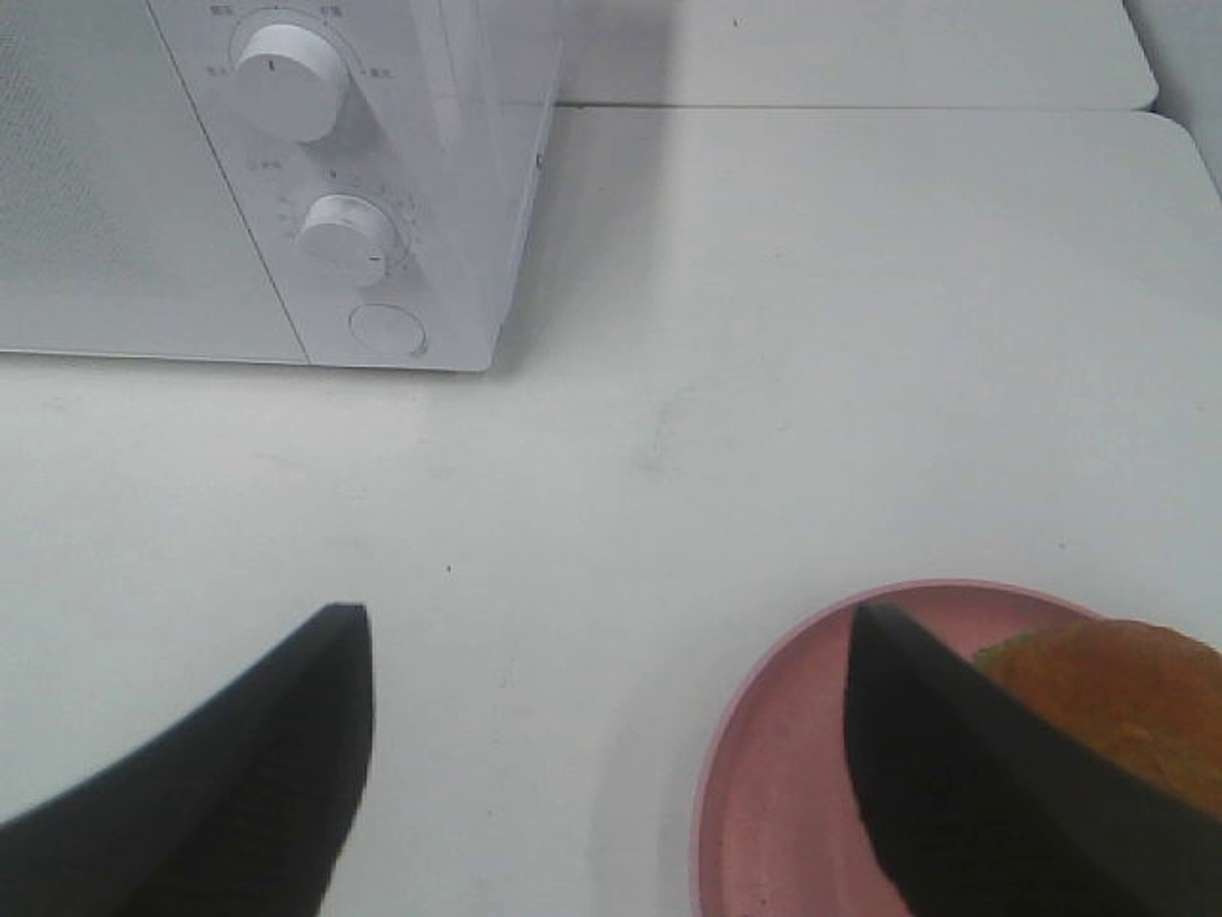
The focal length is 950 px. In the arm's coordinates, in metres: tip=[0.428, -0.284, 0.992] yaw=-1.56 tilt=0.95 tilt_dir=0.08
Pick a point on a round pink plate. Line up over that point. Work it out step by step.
Round pink plate: at (783, 791)
Spot straight below the gripper: (669, 915)
Offset right in the image: about 0.043 m
Offset up in the image: about 0.040 m
Image right, in the arm's axes = (cos(yaw), sin(yaw)) = (cos(-1.56), sin(-1.56)) = (0.011, -1.000)
Image up, in the arm's axes = (-sin(yaw), cos(yaw)) = (1.000, 0.011)
Move = offset right * image right + offset up * image up = 0.043 * (0.011, -1.000) + 0.040 * (1.000, 0.011) = (0.040, -0.043) m
Target = tip + move = (0.428, -0.284) + (0.040, -0.043) = (0.468, -0.327) m
Distance to move = sqrt(0.040^2 + (-0.043)^2) = 0.059 m
Lined up before moving (within 0.02 m)? 0.059 >= 0.02, so no
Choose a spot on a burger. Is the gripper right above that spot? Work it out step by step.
Burger: at (1127, 705)
Spot straight below the gripper: (669, 915)
Offset right in the image: about 0.130 m
Offset up in the image: about 0.039 m
Image right, in the arm's axes = (cos(yaw), sin(yaw)) = (cos(-1.56), sin(-1.56)) = (0.011, -1.000)
Image up, in the arm's axes = (-sin(yaw), cos(yaw)) = (1.000, 0.011)
Move = offset right * image right + offset up * image up = 0.130 * (0.011, -1.000) + 0.039 * (1.000, 0.011) = (0.040, -0.130) m
Target = tip + move = (0.428, -0.284) + (0.040, -0.130) = (0.468, -0.414) m
Distance to move = sqrt(0.040^2 + (-0.130)^2) = 0.136 m
Lined up (within 0.02 m)? 0.136 >= 0.02, so no
